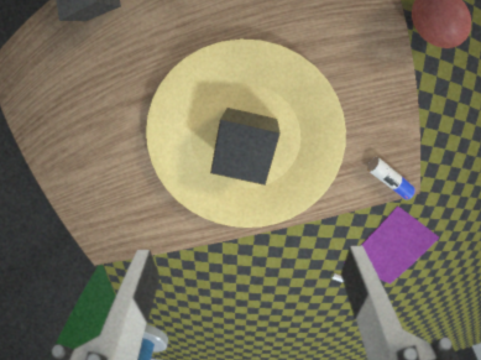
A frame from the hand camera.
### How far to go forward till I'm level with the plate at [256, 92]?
About 16.8 centimetres along the axis.

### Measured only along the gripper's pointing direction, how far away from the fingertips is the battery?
14.3 centimetres from the fingertips.

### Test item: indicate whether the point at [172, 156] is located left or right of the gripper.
Hmm, left.

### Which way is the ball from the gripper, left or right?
Right for the ball.

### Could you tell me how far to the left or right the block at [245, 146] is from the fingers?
Estimate: 0.2 centimetres left.

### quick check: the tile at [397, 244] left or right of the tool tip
The tile at [397, 244]? right.

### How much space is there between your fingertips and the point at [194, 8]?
Roughly 22.1 centimetres.

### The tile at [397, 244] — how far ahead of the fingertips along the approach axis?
Around 15.4 centimetres to go.

